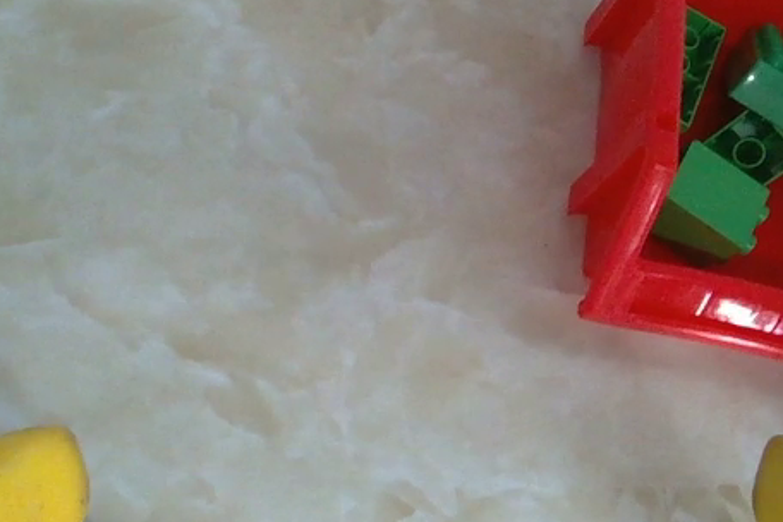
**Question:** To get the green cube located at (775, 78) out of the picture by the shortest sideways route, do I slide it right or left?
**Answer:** right

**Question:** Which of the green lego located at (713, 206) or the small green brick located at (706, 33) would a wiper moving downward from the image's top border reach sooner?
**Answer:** the small green brick

